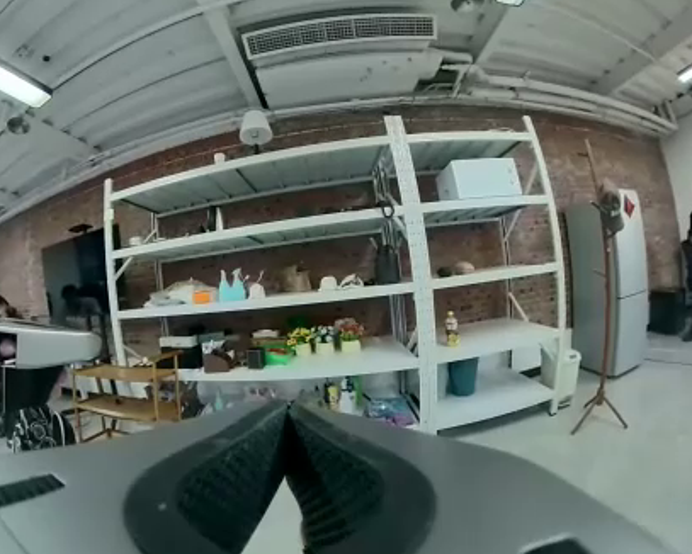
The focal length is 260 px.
Between point (175, 189) and point (436, 84), what's the distance?
A: 1.29 meters
B: 0.72 meters
C: 0.40 meters
D: 2.31 meters

D

What's the distance from my viewpoint to point (419, 306)?
A: 1.41 meters
B: 0.95 meters

A

Tell me how far it is between point (371, 140) and point (131, 116).
A: 1.13 meters
B: 2.28 meters
C: 1.61 meters

B

Point (436, 84) — depth?
A: 0.20 meters
B: 0.91 meters
C: 0.42 meters
D: 1.96 meters

D

need distance point (340, 150) to point (441, 339)
A: 1.95 meters
B: 0.95 meters
C: 1.36 meters

C

Looking at this photo, what's the depth of point (175, 189)?
A: 2.43 meters
B: 1.48 meters

B

Give me the depth of point (371, 140).
A: 2.48 meters
B: 1.38 meters

B

